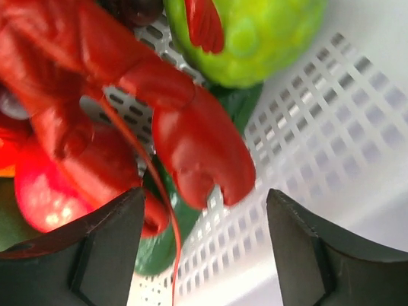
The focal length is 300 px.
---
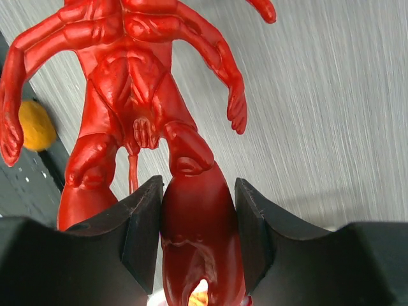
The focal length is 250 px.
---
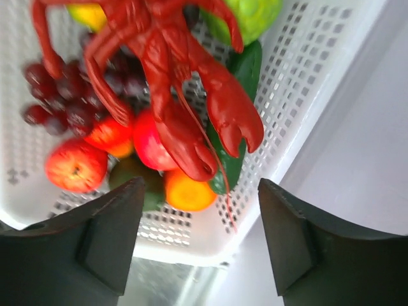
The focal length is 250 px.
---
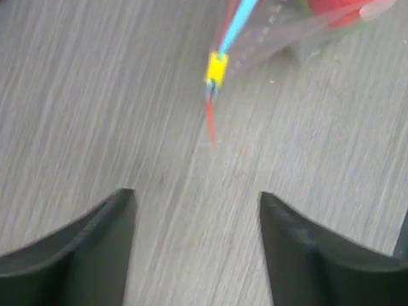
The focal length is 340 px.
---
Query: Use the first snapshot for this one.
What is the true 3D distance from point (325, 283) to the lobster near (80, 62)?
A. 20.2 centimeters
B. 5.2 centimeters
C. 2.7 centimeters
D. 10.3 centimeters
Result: D
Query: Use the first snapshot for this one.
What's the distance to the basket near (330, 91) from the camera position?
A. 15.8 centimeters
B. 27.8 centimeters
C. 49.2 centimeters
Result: A
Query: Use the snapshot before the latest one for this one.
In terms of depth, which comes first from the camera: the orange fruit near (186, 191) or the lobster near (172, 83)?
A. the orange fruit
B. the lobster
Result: B
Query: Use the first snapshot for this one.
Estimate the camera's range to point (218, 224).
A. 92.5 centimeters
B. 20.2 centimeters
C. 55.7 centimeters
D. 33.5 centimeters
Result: B
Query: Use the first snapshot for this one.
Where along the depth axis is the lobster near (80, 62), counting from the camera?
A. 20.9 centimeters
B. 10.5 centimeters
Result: B
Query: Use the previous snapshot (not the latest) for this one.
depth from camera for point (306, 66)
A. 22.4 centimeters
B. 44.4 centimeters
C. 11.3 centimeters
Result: A
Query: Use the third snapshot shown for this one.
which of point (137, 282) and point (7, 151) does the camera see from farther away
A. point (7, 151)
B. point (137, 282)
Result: B
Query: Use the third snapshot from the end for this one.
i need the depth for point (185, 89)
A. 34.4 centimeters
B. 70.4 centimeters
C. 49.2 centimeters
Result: A
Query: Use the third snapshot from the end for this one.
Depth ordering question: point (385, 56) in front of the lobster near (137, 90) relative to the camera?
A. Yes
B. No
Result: B
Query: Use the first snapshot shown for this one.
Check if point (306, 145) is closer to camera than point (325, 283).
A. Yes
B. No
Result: B
